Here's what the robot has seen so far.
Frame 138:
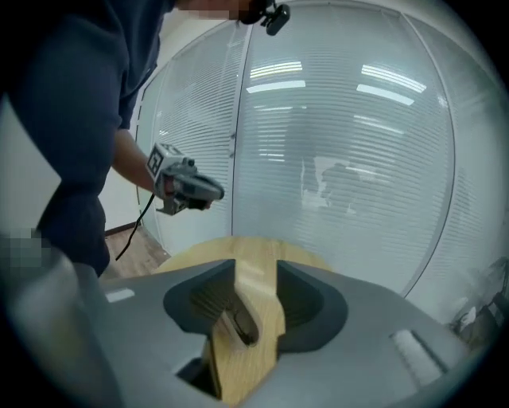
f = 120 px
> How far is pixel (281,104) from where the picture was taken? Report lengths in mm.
About 427 mm.
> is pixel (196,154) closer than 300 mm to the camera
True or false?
False.
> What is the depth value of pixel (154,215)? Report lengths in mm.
About 1277 mm.
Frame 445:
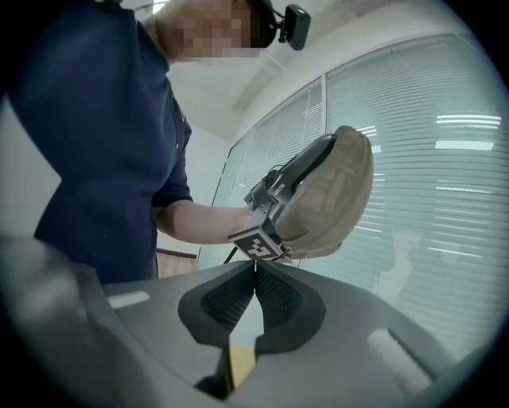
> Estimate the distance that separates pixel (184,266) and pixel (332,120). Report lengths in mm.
About 2909 mm.
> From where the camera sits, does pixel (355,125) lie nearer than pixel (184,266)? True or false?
True.
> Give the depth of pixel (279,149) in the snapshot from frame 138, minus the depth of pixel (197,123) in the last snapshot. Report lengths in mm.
-1521 mm.
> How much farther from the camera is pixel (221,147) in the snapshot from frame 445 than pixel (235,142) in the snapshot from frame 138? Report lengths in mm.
1700 mm.
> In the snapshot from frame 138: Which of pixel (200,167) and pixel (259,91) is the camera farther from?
Pixel (200,167).
